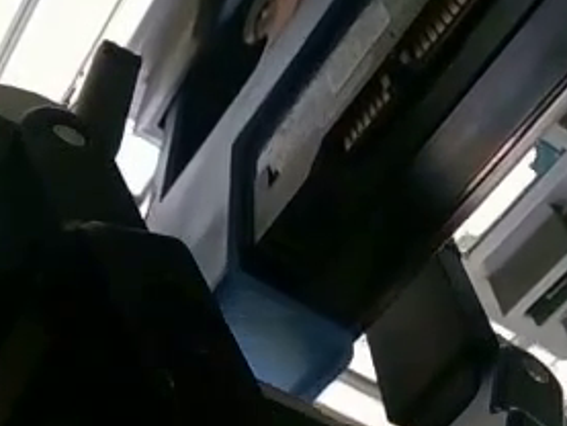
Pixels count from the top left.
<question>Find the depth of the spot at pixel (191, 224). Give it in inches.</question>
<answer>The spot at pixel (191, 224) sits about 5.3 in away.</answer>
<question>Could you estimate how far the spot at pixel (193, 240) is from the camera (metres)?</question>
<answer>It's 0.131 m away.</answer>
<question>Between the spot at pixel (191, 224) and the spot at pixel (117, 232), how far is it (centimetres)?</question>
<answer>They're about 4.8 cm apart.</answer>
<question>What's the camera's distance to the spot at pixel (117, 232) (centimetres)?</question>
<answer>About 8.8 cm from the camera.</answer>
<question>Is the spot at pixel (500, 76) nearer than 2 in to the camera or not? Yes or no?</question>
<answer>no</answer>
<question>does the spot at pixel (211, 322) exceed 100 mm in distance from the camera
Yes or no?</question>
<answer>no</answer>
